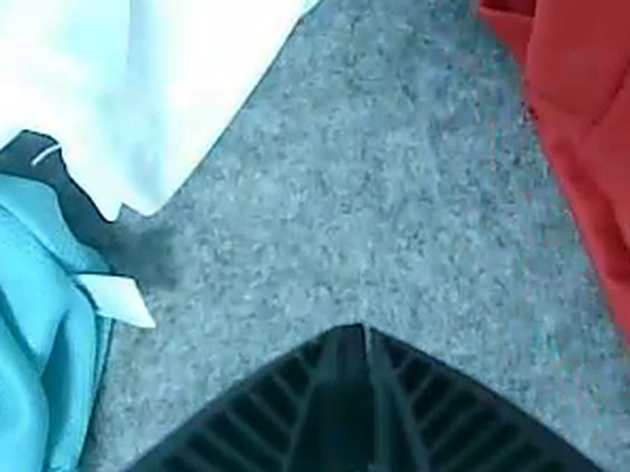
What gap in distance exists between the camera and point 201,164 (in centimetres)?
19.0

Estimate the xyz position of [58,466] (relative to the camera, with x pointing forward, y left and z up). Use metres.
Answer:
(0.201, 0.050, -0.046)

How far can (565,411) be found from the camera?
0.193 metres

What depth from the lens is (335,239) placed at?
19.0cm

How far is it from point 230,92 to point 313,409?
7.4cm

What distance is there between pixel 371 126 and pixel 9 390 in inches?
3.30

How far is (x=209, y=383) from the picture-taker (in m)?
0.202

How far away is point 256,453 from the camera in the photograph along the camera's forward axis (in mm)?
107

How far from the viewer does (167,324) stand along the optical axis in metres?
0.200

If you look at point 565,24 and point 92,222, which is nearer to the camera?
point 565,24

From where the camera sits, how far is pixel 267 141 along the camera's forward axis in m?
0.187

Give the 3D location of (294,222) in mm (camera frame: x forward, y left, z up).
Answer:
(191, 4, 3)

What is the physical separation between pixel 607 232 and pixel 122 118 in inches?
3.57

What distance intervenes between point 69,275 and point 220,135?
0.038m

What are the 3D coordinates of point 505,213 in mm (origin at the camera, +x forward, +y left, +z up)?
(184, -37, 4)

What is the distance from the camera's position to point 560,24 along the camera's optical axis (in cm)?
16.2

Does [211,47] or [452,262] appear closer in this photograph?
[211,47]

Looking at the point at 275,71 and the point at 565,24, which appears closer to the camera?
the point at 565,24

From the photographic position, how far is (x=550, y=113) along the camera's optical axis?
0.563 ft

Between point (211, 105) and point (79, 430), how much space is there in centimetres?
7.2

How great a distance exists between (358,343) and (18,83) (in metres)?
0.076
